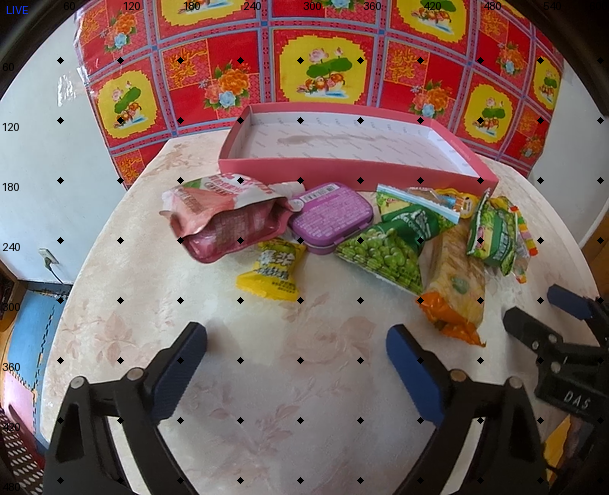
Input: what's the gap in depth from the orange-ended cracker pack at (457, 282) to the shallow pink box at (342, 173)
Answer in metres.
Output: About 0.069 m further away.
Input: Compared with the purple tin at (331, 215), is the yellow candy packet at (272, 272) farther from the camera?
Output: no
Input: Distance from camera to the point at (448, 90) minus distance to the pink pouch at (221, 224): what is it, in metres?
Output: Around 0.116 m, I think.
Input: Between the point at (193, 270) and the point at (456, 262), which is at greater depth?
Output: The point at (193, 270) is the farther one.
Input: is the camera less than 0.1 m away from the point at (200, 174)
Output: no
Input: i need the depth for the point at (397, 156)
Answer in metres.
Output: That's 0.232 m.
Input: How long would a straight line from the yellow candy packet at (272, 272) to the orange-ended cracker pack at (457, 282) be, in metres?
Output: Approximately 0.100 m.
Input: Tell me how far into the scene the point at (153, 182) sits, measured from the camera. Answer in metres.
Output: It's 0.203 m away.
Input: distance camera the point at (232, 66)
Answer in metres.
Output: Roughly 0.217 m from the viewpoint.
